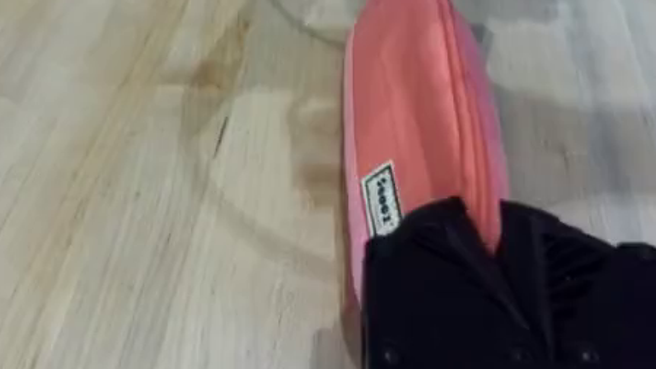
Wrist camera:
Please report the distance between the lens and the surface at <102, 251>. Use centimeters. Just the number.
26.8
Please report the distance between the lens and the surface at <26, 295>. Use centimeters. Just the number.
25.3
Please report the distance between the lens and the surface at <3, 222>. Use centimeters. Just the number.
27.1
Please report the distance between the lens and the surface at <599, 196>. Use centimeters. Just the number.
31.3
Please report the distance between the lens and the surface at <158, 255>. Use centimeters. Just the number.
26.9
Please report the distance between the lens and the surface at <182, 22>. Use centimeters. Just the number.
35.7
